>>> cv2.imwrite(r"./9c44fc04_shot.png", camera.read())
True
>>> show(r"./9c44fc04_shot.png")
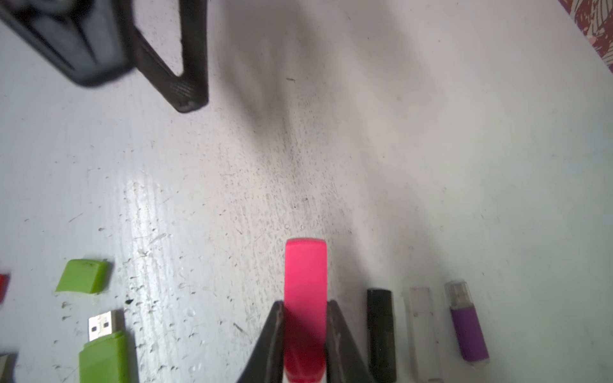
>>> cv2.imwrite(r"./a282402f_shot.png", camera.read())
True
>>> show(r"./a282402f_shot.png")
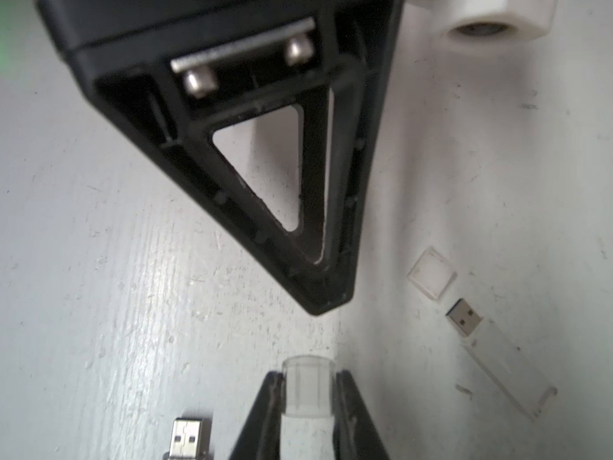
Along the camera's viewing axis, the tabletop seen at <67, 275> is 5.9 inches out.
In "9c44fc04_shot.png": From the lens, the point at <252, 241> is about 6.0 inches away.
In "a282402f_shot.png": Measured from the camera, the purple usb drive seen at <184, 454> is 5.1 inches away.
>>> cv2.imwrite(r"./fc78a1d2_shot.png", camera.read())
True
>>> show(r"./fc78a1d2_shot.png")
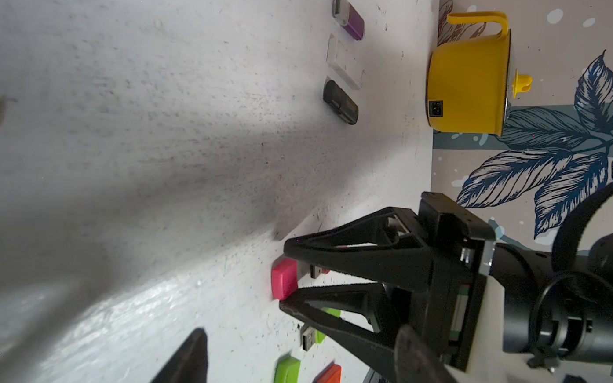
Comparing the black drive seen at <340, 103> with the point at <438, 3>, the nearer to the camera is the black drive seen at <340, 103>.
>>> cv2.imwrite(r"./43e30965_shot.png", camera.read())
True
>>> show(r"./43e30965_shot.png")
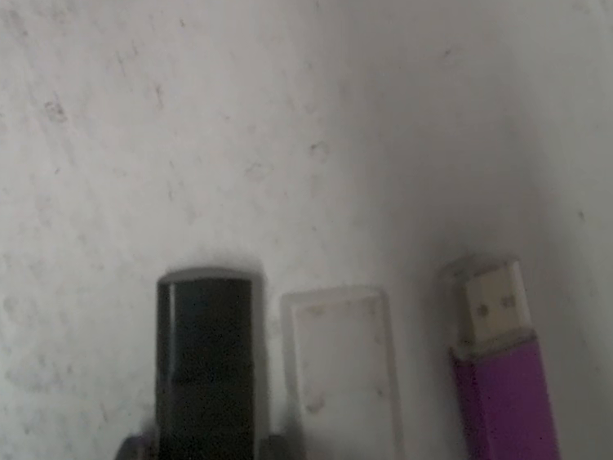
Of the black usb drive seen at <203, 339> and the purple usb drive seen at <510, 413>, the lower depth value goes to the black usb drive.
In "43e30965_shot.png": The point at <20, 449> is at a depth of 3.6 inches.
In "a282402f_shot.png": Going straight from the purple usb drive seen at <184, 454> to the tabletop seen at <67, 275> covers 3.8 inches.
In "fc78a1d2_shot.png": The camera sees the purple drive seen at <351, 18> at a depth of 9.1 inches.
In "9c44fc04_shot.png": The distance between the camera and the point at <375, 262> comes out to 6.4 inches.
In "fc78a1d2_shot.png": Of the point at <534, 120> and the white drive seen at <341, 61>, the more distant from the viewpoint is the point at <534, 120>.
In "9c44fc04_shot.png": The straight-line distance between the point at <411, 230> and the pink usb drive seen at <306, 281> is 4.7 inches.
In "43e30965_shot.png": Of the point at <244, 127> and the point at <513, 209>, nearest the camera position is the point at <244, 127>.
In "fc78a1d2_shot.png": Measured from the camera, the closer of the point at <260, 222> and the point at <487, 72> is the point at <260, 222>.
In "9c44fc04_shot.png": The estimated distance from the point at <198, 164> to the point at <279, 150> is 2.5 inches.
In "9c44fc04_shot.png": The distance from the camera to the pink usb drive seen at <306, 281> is 3.6 inches.
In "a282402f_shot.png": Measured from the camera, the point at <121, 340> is 5.7 inches away.
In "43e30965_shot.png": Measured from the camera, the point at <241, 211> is 4.1 inches away.
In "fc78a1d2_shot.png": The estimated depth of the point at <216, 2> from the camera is 5.0 inches.
